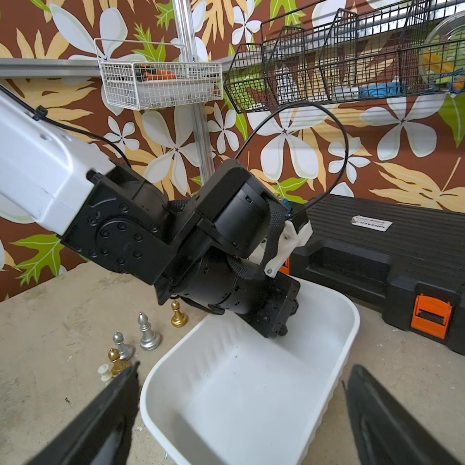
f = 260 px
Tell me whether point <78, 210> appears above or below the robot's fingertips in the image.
above
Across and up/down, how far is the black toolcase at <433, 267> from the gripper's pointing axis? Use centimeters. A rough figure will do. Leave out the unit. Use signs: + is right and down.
25, 11
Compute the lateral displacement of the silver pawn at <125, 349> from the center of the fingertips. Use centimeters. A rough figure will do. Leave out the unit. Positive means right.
-17
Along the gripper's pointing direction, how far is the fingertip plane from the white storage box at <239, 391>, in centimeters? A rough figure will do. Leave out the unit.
14
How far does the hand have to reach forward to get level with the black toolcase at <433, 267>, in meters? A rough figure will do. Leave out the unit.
0.23
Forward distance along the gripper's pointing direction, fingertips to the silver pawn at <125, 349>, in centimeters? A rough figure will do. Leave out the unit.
20
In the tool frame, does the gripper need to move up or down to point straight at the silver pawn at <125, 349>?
down
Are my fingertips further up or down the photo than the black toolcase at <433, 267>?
down
